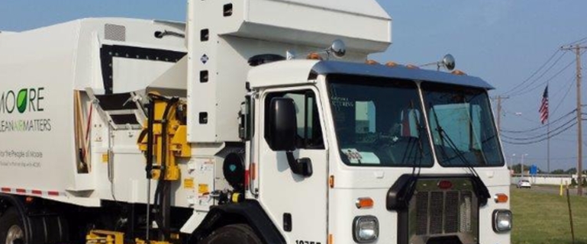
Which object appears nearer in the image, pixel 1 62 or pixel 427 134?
pixel 427 134

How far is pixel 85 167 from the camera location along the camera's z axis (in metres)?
10.5

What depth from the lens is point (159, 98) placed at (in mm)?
9371

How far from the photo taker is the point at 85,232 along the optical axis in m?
11.4

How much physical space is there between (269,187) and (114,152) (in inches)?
112

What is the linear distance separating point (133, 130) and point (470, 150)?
12.4ft

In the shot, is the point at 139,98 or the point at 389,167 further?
the point at 139,98

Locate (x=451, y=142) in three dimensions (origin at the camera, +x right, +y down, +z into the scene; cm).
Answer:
(148, 19, 828)

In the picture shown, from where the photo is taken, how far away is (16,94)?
38.3ft

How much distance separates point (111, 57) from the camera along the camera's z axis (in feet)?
35.0

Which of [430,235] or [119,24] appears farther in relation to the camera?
[119,24]

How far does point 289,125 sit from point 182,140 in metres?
2.05

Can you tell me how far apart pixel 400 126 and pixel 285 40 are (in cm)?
189

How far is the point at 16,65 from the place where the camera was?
1178 cm

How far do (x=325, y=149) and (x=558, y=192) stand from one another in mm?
60281

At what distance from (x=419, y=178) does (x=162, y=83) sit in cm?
330

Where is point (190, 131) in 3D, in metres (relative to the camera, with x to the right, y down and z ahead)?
(-1.06, 0.10, 8.90)

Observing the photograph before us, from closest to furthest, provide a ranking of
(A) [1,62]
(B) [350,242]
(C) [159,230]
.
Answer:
1. (B) [350,242]
2. (C) [159,230]
3. (A) [1,62]

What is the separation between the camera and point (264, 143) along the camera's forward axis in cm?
806

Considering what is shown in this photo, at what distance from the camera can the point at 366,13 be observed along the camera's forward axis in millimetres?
9791

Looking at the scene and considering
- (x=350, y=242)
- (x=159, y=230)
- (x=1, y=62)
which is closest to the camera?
(x=350, y=242)

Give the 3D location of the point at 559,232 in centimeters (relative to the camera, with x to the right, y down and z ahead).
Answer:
(685, 287, 2294)

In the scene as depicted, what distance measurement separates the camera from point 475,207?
26.9 feet
